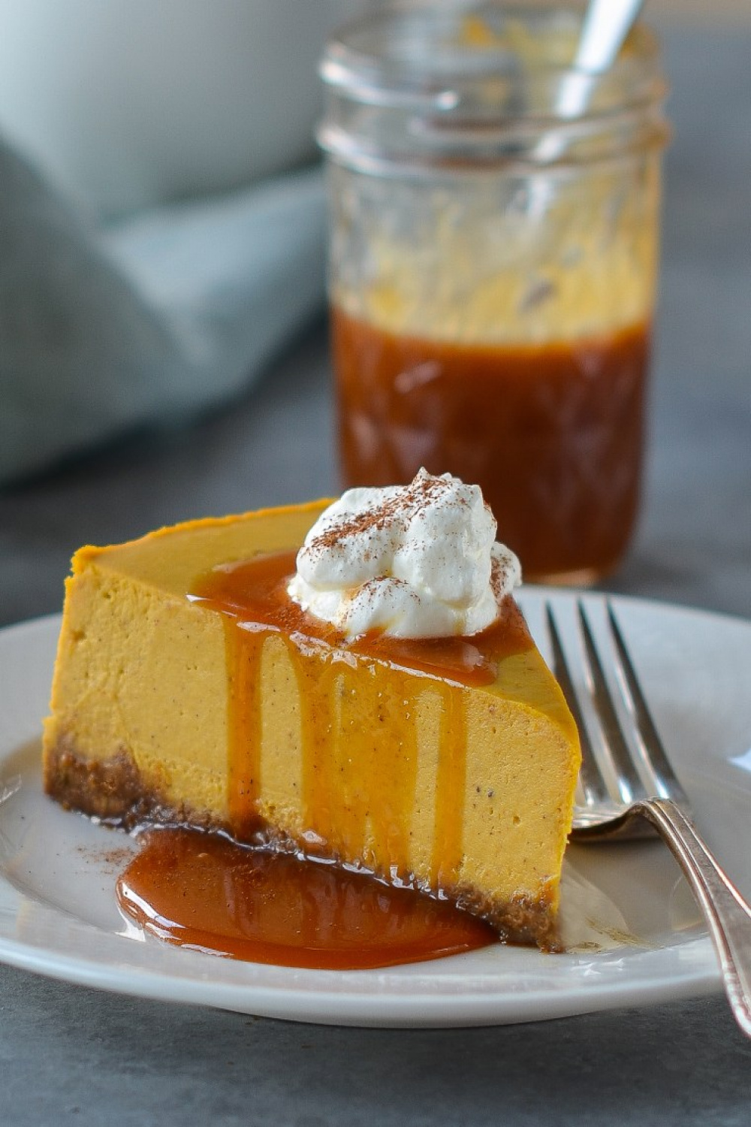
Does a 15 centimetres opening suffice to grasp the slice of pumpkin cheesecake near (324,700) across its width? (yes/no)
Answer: yes
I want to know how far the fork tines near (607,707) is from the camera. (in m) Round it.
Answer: 0.42 metres from the camera.
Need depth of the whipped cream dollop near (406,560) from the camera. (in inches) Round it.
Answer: It's about 15 inches away.
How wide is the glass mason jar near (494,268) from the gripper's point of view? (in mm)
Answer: 71 millimetres
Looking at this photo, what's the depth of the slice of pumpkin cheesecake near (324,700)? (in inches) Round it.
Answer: Approximately 15 inches.
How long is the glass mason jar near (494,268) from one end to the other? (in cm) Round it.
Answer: Maybe 12 centimetres.
